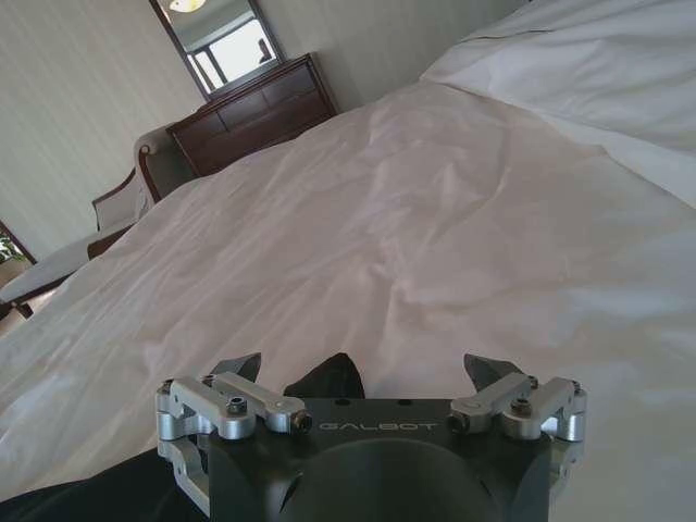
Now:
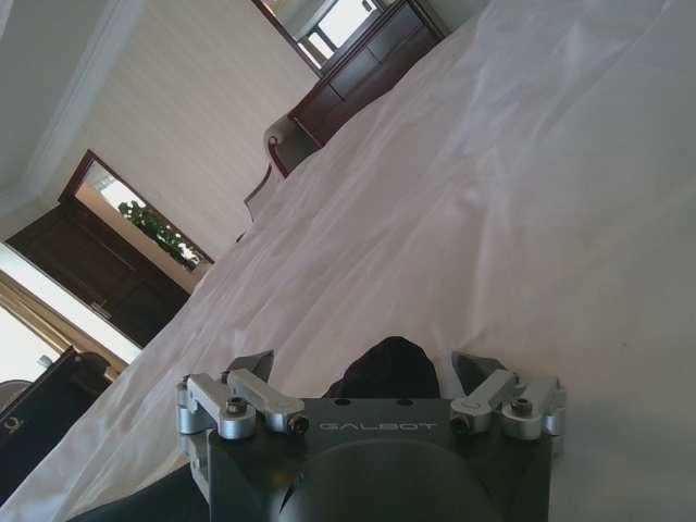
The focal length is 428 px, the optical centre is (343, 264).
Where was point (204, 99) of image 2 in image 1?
[69, 82]
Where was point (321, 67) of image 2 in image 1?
[210, 93]
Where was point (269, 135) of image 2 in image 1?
[142, 143]
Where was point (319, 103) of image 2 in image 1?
[201, 126]
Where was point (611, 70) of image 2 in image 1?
[473, 215]
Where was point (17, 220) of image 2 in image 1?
out of view
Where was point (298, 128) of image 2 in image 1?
[174, 144]
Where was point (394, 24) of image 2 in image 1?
[290, 79]
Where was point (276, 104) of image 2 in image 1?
[153, 113]
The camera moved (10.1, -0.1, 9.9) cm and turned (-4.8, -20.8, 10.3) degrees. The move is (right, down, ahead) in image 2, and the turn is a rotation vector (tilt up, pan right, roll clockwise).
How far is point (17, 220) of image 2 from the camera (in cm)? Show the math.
Match in image 1: out of view, so can't triangulate
Depth by eye ≈ 434.8 cm
